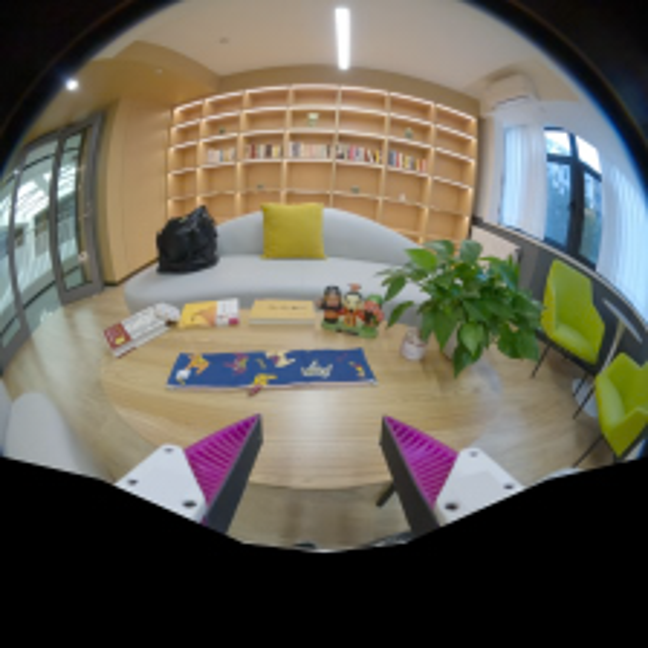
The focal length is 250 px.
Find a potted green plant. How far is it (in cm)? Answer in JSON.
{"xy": [464, 296], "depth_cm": 49.4}
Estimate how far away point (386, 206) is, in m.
2.839
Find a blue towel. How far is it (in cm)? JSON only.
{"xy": [270, 368], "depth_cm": 59.1}
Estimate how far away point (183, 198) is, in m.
2.609
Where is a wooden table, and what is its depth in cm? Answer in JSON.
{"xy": [305, 429], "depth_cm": 45.6}
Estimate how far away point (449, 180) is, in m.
2.446
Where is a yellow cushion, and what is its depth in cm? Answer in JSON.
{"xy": [293, 229], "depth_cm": 152.0}
